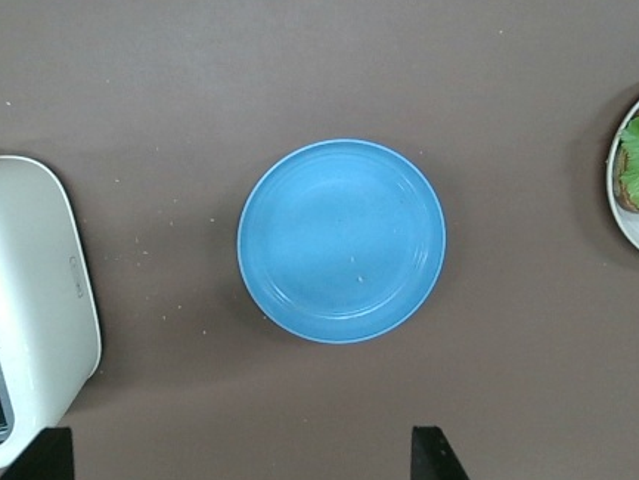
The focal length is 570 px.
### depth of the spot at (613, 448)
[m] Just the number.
0.653

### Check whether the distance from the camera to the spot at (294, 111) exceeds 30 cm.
Yes

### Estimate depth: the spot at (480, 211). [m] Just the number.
0.577

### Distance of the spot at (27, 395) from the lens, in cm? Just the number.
40.0

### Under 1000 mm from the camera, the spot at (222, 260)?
Yes

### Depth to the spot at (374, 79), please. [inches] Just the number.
21.1

